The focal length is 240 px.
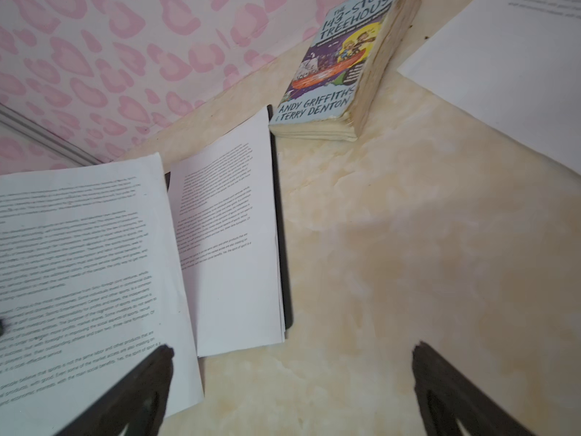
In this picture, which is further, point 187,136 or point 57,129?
point 57,129

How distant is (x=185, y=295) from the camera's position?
30.2 cm

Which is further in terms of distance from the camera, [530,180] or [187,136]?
[187,136]

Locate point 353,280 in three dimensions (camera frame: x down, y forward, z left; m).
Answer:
(0.050, 0.207, -0.053)

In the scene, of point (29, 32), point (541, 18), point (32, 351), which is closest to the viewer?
point (541, 18)

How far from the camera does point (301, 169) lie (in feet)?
0.957

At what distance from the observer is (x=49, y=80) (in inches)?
21.23

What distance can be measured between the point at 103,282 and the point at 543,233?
38.8cm

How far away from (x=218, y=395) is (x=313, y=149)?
10.28 inches

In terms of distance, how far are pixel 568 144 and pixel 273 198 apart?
0.243m

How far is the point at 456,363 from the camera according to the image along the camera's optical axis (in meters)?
0.153

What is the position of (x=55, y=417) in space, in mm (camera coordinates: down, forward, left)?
(170, 222, 215)

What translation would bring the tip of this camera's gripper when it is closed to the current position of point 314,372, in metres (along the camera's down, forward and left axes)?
(0.065, 0.100, -0.020)

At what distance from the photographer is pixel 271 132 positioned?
350 mm

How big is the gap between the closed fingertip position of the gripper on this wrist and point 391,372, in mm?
114

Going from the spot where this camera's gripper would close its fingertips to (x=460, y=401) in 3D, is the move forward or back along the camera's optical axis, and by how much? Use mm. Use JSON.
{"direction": "back", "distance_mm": 27}

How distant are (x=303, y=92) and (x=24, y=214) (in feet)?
1.139

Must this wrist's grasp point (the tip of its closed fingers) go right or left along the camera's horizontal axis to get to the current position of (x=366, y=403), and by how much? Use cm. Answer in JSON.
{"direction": "right", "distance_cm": 5.3}

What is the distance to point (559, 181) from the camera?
16.2cm

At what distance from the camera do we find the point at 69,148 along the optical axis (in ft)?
2.311

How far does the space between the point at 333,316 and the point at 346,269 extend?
1.51 inches

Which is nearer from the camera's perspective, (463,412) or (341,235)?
(463,412)

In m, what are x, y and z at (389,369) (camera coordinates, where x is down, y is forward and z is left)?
(0.098, 0.170, -0.069)

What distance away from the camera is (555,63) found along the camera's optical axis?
0.629ft

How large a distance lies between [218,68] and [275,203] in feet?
1.173

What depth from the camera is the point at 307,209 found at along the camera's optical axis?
10.30 inches

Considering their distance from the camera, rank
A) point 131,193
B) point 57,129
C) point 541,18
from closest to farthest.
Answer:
point 541,18, point 131,193, point 57,129
